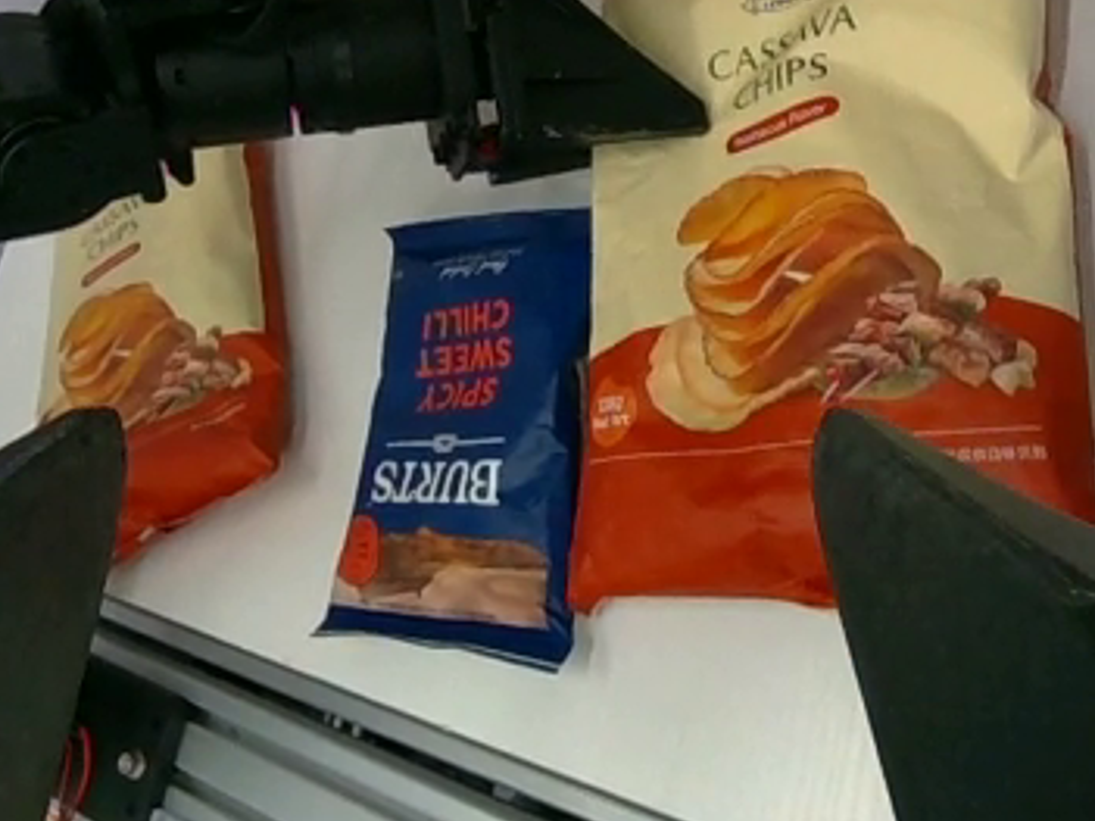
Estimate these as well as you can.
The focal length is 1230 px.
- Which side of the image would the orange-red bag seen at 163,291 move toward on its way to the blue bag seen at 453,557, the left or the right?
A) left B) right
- B
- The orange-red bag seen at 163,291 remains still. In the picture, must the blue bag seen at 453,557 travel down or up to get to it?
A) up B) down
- A
